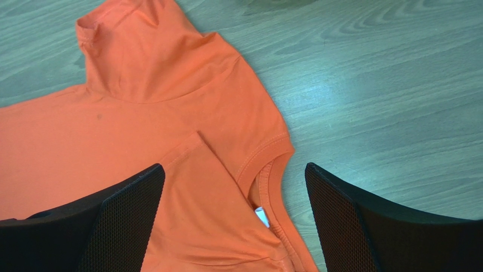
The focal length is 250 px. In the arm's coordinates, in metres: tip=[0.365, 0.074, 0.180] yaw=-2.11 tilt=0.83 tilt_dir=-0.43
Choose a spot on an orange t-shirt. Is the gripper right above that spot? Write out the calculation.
Orange t-shirt: pixel (171, 107)
Spot straight below the gripper: (255, 148)
Gap right in the picture: about -0.109 m
Gap up in the picture: about 0.056 m
Picture right, in the arm's axes = (cos(yaw), sin(yaw)) = (cos(-2.11), sin(-2.11)) = (-0.513, -0.858)
Picture up, in the arm's axes = (-sin(yaw), cos(yaw)) = (0.858, -0.513)
Move = gap right * picture right + gap up * picture up = -0.109 * (-0.513, -0.858) + 0.056 * (0.858, -0.513) = (0.104, 0.065) m
New position = tip + move = (0.365, 0.074) + (0.104, 0.065) = (0.469, 0.139) m
Distance to move = sqrt(0.104^2 + 0.065^2) = 0.123 m
Lined up (within 0.02 m)? 0.123 >= 0.02, so no
